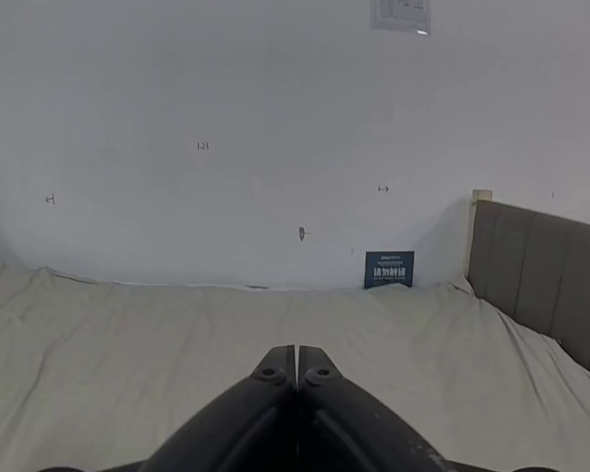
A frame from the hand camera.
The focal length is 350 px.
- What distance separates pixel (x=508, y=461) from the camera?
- 37.8 centimeters.
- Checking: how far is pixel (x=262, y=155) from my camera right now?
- 112.6 centimeters.
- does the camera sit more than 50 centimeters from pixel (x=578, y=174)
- Yes.
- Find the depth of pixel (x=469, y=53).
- 105.3 centimeters.
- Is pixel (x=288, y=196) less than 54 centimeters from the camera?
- No.
